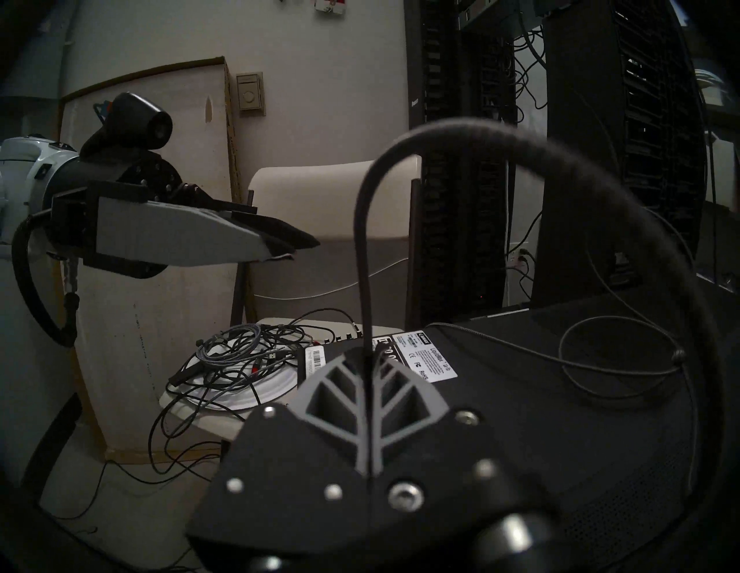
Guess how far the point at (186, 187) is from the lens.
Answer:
7.3 inches
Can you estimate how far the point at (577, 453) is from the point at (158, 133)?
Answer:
12.5 inches
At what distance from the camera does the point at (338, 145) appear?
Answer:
36.9 inches
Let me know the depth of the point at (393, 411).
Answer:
3.3 inches
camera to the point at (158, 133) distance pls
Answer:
6.3 inches
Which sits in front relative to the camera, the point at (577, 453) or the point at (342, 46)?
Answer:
the point at (577, 453)
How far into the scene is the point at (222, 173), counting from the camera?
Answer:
30.5 inches
